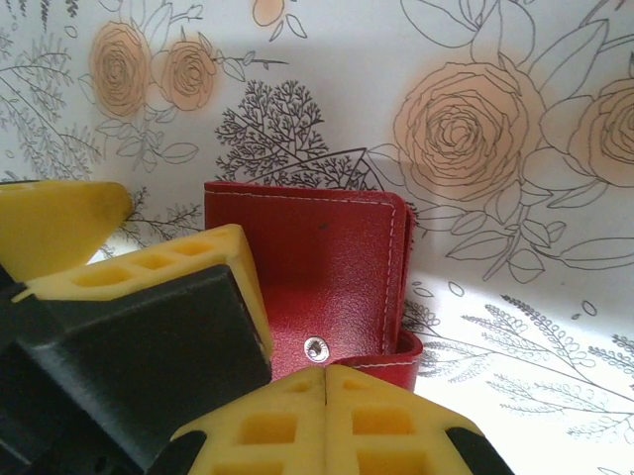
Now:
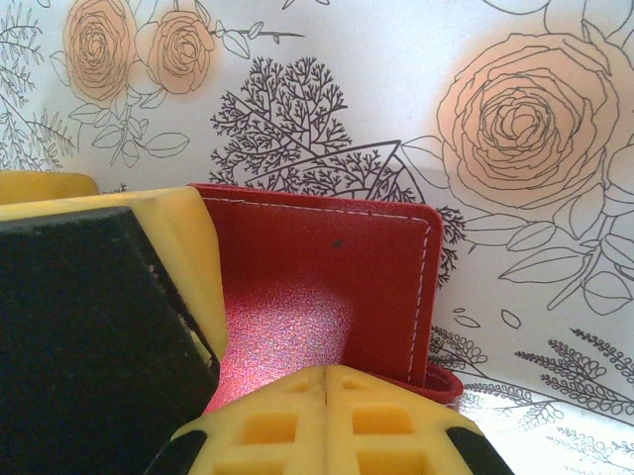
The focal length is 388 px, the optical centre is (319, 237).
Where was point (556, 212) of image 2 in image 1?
[486, 203]
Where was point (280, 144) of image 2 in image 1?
[272, 152]
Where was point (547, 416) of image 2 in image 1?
[486, 365]
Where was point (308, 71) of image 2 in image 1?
[292, 92]
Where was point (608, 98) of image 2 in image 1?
[520, 113]
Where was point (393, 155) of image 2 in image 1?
[361, 160]
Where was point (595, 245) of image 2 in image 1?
[516, 229]
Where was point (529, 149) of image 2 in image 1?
[464, 154]
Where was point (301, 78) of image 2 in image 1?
[287, 98]
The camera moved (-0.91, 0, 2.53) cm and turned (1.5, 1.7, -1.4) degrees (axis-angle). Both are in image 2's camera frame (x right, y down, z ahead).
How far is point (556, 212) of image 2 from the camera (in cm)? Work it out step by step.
Match in image 1: (486, 203)
Lens distortion: small
Without the rotation = (486, 203) rotated by (-1.5, -1.7, 1.4) degrees = (473, 217)
Parallax in x = 473 - 556 = -83 px
Pixels from centre = 473 - 319 = 154 px
Depth = (focal length × move right - pixels from centre × move ahead) / parallax = (388 × (-0.91) - 154 × 2.53) / (-83) = (-353.08 - 389.62) / (-83) = -742.7 / (-83) = 8.9 cm
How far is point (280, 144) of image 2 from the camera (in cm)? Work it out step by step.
Match in image 1: (272, 152)
Lens distortion: small
Without the rotation = (272, 152) rotated by (-1.5, -1.7, 1.4) degrees = (263, 161)
Parallax in x = 263 - 280 = -17 px
Pixels from centre = 263 - 319 = -56 px
Depth = (focal length × move right - pixels from centre × move ahead) / parallax = (388 × (-0.91) - (-56) × 2.53) / (-17) = (-353.08 - (-141.68)) / (-17) = -211.4 / (-17) = 12.4 cm
